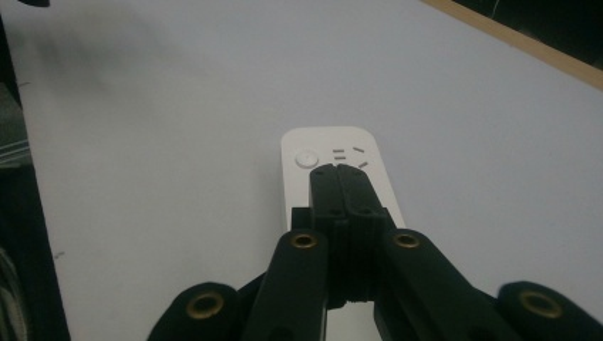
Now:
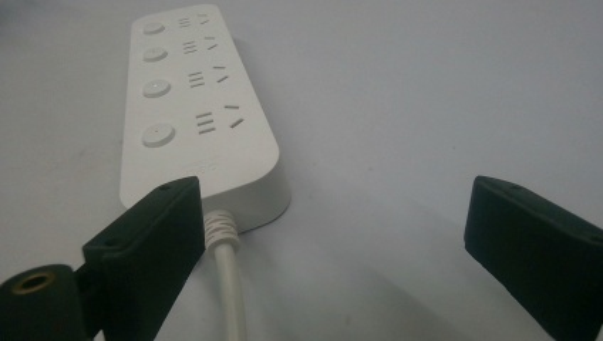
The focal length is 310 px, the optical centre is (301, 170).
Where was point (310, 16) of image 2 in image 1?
[454, 146]
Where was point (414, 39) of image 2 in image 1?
[579, 225]
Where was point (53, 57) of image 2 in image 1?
[175, 128]
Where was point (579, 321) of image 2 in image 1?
on the gripper
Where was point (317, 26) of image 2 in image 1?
[463, 166]
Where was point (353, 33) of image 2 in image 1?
[505, 191]
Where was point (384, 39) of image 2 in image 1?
[543, 214]
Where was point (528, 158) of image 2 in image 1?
out of view
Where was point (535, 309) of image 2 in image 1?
on the gripper
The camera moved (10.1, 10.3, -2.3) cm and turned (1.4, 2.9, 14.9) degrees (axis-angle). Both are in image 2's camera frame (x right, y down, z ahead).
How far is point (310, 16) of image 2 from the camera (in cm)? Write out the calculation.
Same point in image 1: (454, 146)
Lens distortion: small
Corrected for the turn = (454, 146) rotated by (-1.4, -2.9, -14.9) degrees = (425, 118)
Disparity in x = 425 - 310 = 115 px
Pixels from centre = 425 - 301 = 124 px
Depth = (focal length × move right - pixels from centre × move ahead) / disparity = (310 × 10.1 - 124 × (-2.3)) / 115 = (3131 - (-285.2)) / 115 = 3416.2 / 115 = 29.7 cm
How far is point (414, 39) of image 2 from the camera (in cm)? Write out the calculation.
Same point in image 1: (579, 225)
Lens distortion: small
Corrected for the turn = (579, 225) rotated by (-1.4, -2.9, -14.9) degrees = (558, 162)
Disparity in x = 558 - 414 = 144 px
Pixels from centre = 558 - 301 = 257 px
Depth = (focal length × move right - pixels from centre × move ahead) / disparity = (310 × 10.1 - 257 × (-2.3)) / 144 = (3131 - (-591.1)) / 144 = 3722.1 / 144 = 25.8 cm
